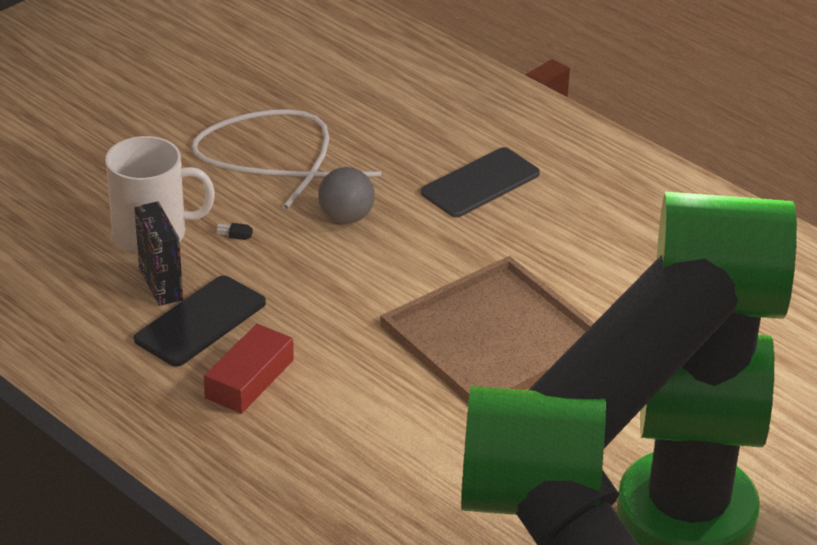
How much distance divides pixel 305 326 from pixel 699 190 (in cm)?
53.9

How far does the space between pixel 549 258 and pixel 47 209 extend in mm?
597

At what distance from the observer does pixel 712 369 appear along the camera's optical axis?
187.1 centimetres

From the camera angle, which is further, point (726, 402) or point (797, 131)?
point (797, 131)

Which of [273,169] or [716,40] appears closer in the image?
[273,169]

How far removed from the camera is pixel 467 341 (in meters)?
2.24

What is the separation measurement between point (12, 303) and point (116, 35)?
565 millimetres

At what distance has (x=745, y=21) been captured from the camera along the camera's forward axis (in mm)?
4460

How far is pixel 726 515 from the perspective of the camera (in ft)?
6.56

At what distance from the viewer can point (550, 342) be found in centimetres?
224.4

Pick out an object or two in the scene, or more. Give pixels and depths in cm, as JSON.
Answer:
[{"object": "ball", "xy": [345, 195], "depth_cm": 236.4}, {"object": "box", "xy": [158, 253], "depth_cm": 223.7}]

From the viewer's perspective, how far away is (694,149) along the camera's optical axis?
13.376 ft

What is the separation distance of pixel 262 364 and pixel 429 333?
0.664 feet

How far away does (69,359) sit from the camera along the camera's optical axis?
2.21 meters

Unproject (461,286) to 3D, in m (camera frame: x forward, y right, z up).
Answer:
(2.307, 0.060, -0.016)

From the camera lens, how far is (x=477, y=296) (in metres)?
2.30

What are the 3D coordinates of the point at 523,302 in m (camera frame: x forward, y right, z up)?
(2.297, 0.130, -0.034)
